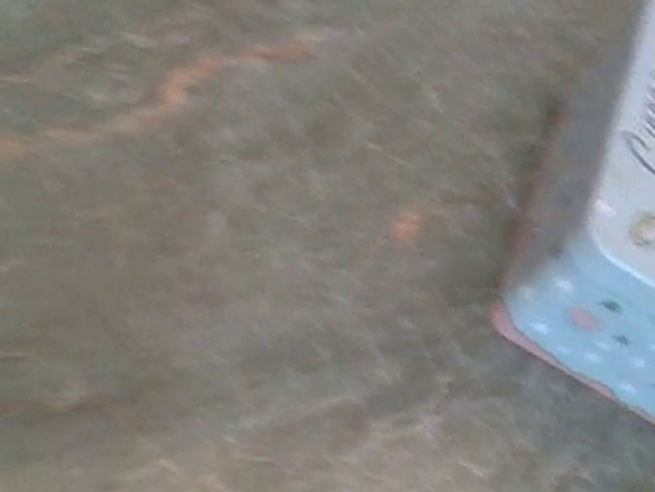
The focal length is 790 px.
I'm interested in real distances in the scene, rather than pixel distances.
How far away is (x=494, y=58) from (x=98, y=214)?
9.02 inches

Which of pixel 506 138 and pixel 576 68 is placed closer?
pixel 506 138

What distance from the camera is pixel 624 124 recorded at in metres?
0.308

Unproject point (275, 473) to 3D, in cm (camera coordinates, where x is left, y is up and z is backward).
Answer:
(1.8, -8.0, -27.0)

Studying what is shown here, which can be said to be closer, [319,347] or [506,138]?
[319,347]

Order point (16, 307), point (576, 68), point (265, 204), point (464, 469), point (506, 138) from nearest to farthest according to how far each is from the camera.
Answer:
point (16, 307) < point (464, 469) < point (265, 204) < point (506, 138) < point (576, 68)

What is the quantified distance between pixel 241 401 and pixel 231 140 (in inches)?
4.54

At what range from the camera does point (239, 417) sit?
27.7 cm

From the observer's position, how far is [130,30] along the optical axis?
348mm

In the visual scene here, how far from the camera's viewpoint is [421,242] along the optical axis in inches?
13.53

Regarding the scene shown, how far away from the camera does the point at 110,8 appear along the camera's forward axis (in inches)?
13.82

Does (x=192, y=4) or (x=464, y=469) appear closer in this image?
(x=464, y=469)

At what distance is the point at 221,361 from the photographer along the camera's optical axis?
0.285 m

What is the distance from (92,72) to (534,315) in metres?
0.205

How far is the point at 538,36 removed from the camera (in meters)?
0.444

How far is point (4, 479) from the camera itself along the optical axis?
0.242m

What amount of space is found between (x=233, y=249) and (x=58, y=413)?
3.63 inches

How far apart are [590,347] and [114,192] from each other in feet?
0.649

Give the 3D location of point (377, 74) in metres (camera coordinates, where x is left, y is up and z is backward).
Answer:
(-0.024, 0.081, -0.386)

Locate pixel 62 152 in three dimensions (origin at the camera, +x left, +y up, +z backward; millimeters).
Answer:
(101, 35, -308)

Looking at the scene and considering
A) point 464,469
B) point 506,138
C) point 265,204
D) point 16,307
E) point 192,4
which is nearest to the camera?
point 16,307

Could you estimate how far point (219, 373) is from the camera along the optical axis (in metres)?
0.283

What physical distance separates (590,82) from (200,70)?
0.182 meters
